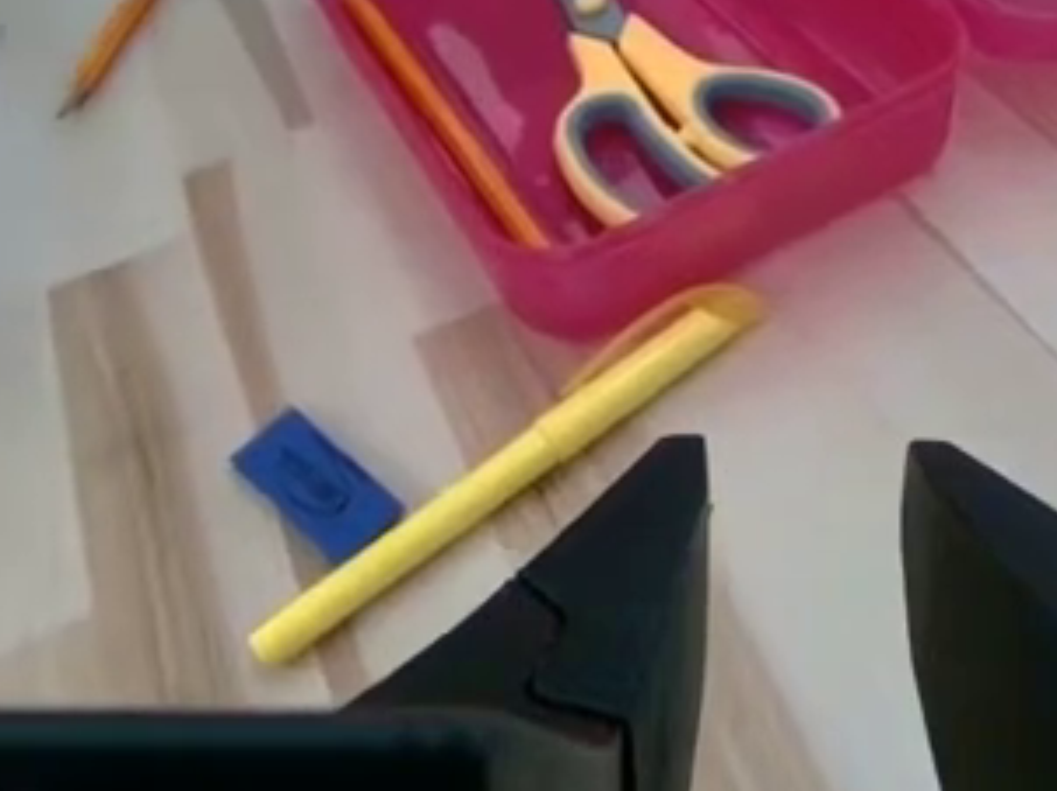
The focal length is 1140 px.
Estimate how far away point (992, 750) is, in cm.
7.6
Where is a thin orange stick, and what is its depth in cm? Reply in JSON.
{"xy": [439, 117], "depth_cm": 33.7}
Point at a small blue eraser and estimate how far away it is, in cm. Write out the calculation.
Position in the image: (313, 484)
Edge pixels: (281, 519), (348, 452)
Span in the image = √((348 - 281)² + (519 - 452)²) = 95 px
True span ≈ 2.1 cm
Distance = focal length × true span / span in the image = 1140 × 2.1 / 95 = 25.2 cm
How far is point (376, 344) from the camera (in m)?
0.296
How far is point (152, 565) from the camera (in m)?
0.260
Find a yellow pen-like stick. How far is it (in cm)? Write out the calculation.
Position in the image: (498, 477)
Edge pixels: (254, 657), (743, 287)
Span in the image = √((743 - 254)² + (657 - 287)²) = 613 px
True span ≈ 13.7 cm
Distance = focal length × true span / span in the image = 1140 × 13.7 / 613 = 25.5 cm
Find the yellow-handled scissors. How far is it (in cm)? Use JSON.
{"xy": [645, 68], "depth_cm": 33.3}
